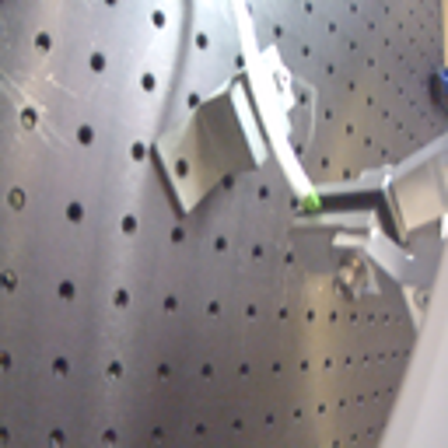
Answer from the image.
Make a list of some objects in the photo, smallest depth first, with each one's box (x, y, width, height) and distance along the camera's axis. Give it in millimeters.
metal angle bracket: [154, 46, 140, 168]; 168 mm
white plastic part: [262, 46, 36, 66]; 200 mm

